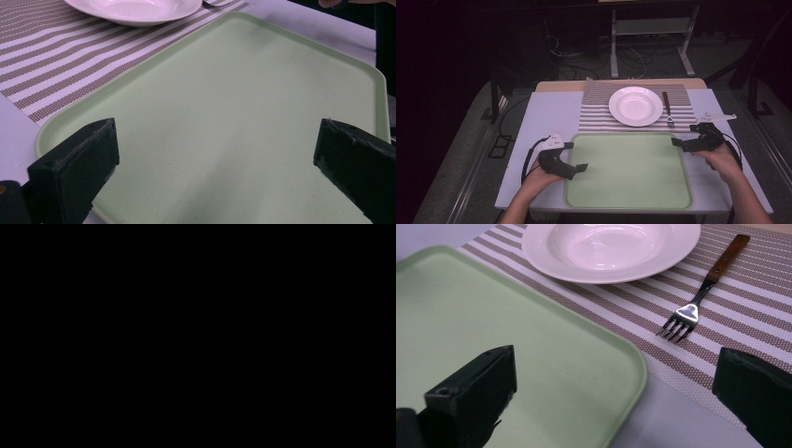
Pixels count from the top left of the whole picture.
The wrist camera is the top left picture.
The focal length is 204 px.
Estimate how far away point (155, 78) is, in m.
0.233
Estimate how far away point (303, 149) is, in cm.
20.0
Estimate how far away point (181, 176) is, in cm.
16.4
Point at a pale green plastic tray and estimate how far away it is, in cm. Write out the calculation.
Location: (243, 116)
Edge pixels: (51, 118), (387, 118)
Size in the image = 387 - 51 = 336 px
Physical size ~ 35.1 cm
Depth = focal length * physical size / size in the image = 204 * 35.1 / 336 = 21.3 cm
